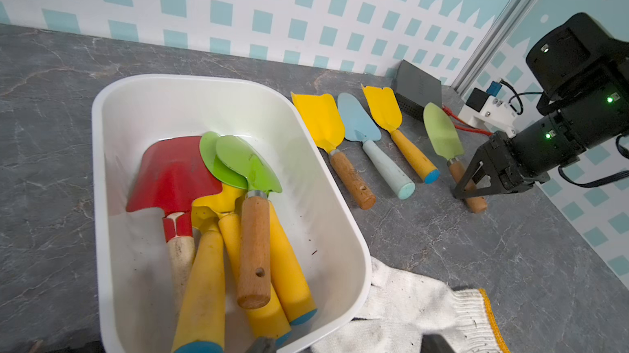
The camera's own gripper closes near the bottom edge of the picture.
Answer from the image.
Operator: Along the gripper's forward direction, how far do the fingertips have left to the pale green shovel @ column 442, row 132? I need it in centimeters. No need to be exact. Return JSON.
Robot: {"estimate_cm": 38}
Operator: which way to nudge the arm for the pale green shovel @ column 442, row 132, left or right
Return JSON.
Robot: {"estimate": "right"}
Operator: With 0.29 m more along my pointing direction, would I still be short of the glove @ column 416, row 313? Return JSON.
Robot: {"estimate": false}
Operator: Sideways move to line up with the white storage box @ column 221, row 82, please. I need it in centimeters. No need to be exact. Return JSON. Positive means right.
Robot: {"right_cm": -12}
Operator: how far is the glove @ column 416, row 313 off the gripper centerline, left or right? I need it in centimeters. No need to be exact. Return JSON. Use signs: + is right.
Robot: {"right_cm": 7}
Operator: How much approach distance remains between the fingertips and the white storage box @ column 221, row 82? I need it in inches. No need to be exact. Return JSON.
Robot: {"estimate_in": 9}
